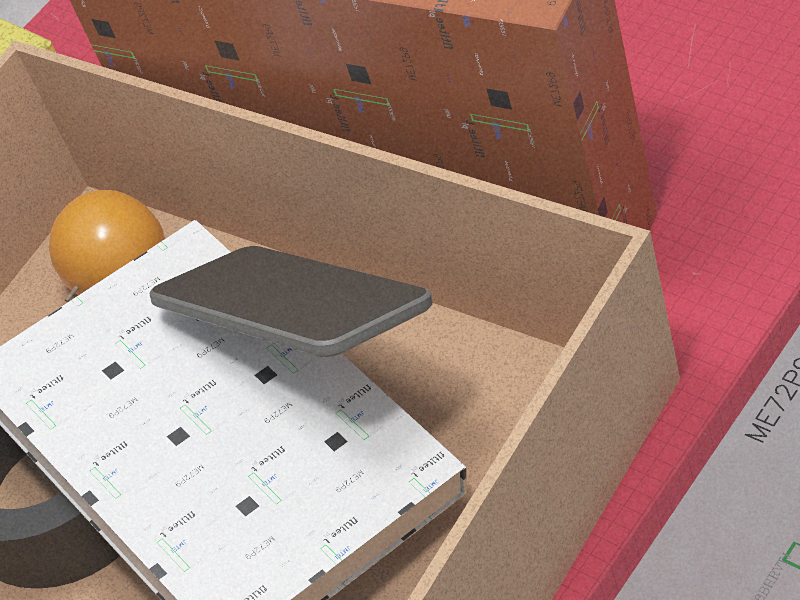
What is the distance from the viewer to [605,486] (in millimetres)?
977

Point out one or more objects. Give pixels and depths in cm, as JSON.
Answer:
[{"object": "phone", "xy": [292, 300], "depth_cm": 96.6}]

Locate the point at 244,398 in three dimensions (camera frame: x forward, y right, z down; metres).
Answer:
(0.997, -0.078, 0.049)

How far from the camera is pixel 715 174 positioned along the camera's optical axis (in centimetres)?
110.1

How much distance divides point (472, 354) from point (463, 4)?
0.21 m

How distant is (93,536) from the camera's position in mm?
1008

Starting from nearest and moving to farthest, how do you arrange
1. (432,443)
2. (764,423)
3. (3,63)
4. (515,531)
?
(515,531) → (432,443) → (3,63) → (764,423)

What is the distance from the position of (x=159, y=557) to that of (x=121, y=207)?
0.781ft

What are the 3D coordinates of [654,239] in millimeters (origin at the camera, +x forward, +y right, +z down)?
(1083, 138, -33)

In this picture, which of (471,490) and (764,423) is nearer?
(471,490)

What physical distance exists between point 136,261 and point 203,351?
0.239 ft

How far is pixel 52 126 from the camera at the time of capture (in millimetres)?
1160

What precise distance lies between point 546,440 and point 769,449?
3.323ft

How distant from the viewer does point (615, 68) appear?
3.241 ft

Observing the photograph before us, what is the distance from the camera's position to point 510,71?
948mm

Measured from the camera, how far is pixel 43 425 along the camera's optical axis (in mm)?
992

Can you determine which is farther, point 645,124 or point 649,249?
point 645,124

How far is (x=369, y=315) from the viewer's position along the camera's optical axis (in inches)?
36.66
